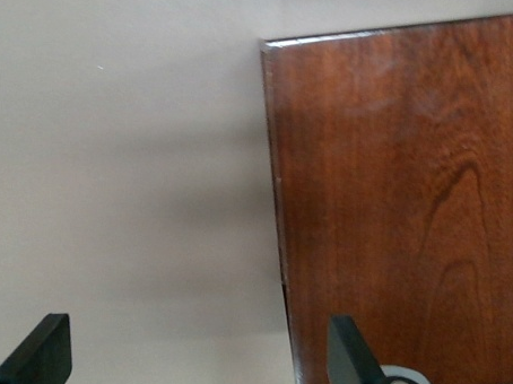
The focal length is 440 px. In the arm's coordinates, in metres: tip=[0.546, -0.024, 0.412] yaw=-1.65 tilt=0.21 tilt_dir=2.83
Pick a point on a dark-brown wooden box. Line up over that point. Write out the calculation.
Dark-brown wooden box: at (428, 154)
Spot straight below the gripper: (234, 114)
Gap right in the picture ≈ 0.165 m
Gap up in the picture ≈ 0.006 m (measured parallel to the ground, though from here the point appears below the landing spot)
Picture right, in the arm's axes = (cos(yaw), sin(yaw)) = (cos(-1.65), sin(-1.65)) = (-0.079, -0.997)
Picture up, in the arm's axes = (-sin(yaw), cos(yaw)) = (0.997, -0.079)
Move = gap right × picture right + gap up × picture up = 0.165 × (-0.079, -0.997) + 0.006 × (0.997, -0.079) = (-0.007, -0.165) m
Goal = tip + move = (0.546, -0.024) + (-0.007, -0.165) = (0.539, -0.189) m
Length of the move = √((-0.007)² + (-0.165)²) = 0.165 m
Lined up already (within 0.02 m)? 0.165 ≥ 0.02, so no
